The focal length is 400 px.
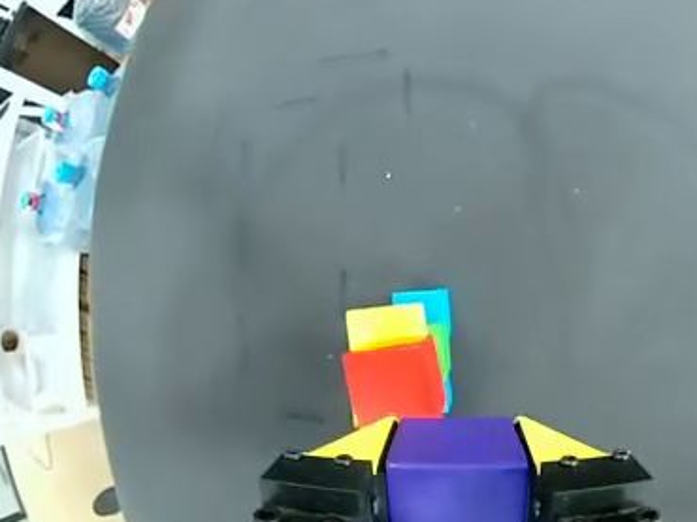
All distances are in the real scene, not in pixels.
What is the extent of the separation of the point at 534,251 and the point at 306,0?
0.298 metres

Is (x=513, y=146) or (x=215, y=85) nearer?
(x=513, y=146)

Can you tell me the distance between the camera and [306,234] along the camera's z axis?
282 mm

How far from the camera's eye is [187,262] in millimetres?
316

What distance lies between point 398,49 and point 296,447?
0.308 m

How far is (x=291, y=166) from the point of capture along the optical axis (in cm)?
29.2

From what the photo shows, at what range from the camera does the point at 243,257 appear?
29.7cm

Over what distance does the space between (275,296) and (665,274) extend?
27.3cm

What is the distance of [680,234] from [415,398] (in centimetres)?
21.8

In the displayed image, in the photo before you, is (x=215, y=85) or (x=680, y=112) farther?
(x=215, y=85)

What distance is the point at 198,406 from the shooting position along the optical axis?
304 millimetres

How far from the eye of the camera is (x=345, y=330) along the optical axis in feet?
0.873

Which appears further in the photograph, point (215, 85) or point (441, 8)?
point (215, 85)

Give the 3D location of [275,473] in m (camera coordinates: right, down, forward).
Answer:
(-0.017, 0.043, 0.074)

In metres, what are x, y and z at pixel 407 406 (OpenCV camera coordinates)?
(0.019, 0.052, 0.134)

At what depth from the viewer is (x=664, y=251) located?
20.0cm

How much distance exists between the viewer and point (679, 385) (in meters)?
0.188

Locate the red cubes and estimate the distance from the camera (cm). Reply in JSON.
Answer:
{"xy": [392, 379], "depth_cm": 13.6}
